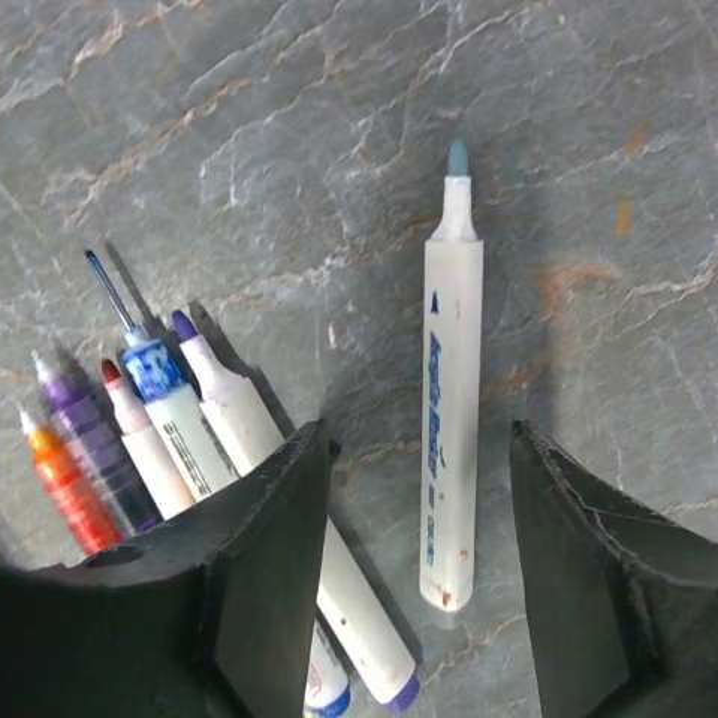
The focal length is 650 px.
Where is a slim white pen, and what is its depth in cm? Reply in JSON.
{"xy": [455, 247], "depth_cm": 13.5}
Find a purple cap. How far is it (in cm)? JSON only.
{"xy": [410, 688], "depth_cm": 16.8}
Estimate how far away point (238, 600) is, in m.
0.075
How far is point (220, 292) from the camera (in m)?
0.145
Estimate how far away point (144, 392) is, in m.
0.143
